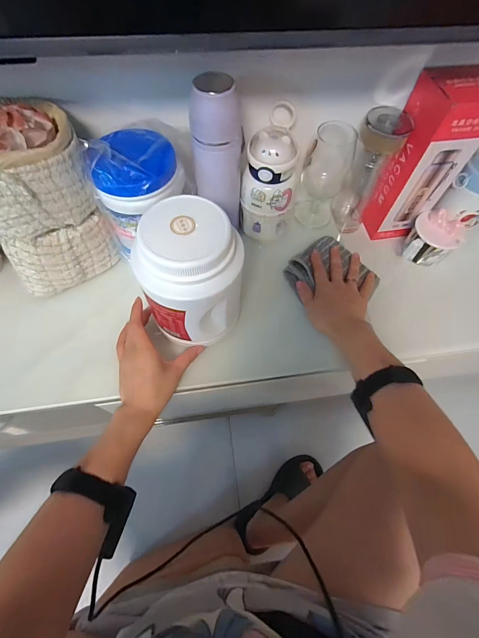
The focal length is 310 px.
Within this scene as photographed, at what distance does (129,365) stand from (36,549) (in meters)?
0.20

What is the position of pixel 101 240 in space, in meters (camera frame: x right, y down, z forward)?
(-0.208, -0.118, 0.472)

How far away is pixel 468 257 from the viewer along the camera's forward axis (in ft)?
2.46

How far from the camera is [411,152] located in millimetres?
452

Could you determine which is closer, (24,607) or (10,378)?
(24,607)

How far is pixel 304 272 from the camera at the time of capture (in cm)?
50.2

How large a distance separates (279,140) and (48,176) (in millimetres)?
285

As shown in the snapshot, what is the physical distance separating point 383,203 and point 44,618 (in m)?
0.65

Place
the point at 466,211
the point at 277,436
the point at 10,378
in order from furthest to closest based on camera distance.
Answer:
the point at 277,436 > the point at 466,211 > the point at 10,378

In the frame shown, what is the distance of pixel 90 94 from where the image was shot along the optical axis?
1.464 ft

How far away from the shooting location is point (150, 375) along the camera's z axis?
39.5 centimetres

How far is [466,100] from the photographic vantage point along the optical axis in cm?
37.6

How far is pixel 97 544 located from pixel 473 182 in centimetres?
68.1

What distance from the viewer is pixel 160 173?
392 millimetres

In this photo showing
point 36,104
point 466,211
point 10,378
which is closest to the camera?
point 36,104

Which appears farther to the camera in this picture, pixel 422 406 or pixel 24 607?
pixel 422 406

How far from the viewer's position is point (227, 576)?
1.286 ft

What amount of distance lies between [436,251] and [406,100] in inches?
9.18

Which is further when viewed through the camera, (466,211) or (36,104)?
(466,211)

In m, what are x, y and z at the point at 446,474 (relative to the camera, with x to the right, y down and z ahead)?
(0.174, 0.131, 0.264)

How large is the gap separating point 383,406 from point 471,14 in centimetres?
68.8

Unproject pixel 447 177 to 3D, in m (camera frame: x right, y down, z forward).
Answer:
(0.318, -0.217, 0.479)

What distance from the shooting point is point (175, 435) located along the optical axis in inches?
32.04
